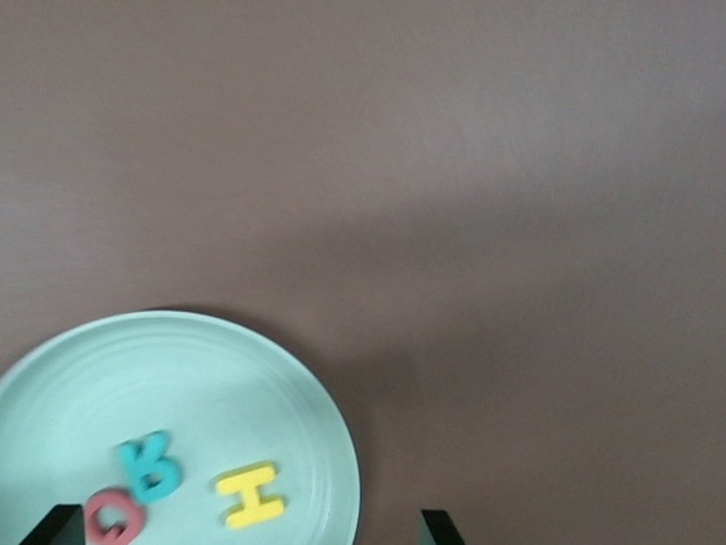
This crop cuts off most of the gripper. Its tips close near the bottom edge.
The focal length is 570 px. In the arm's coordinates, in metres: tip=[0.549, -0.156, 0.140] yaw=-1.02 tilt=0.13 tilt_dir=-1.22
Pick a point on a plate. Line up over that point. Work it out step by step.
Plate: at (194, 382)
Spot straight below the gripper: (236, 410)
Gap right in the image ≈ -0.021 m
Gap up in the image ≈ 0.017 m
Image right, in the arm's axes = (cos(yaw), sin(yaw)) = (cos(-1.02), sin(-1.02)) = (0.523, -0.852)
Image up, in the arm's axes = (-sin(yaw), cos(yaw)) = (0.852, 0.523)
Move = gap right * image right + gap up * image up = -0.021 * (0.523, -0.852) + 0.017 * (0.852, 0.523) = (0.004, 0.027) m
New position = tip + move = (0.549, -0.156) + (0.004, 0.027) = (0.553, -0.129) m
Length of the move = sqrt(0.004^2 + 0.027^2) = 0.027 m
Already lined up (within 0.02 m)? 0.027 >= 0.02, so no
